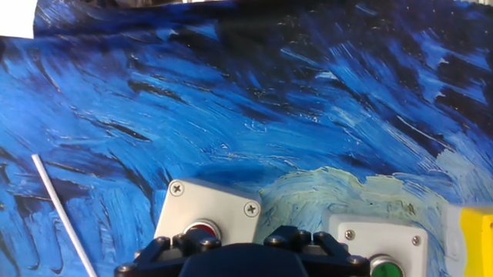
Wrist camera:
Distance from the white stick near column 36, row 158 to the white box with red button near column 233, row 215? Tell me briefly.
They're about 8.9 inches apart.

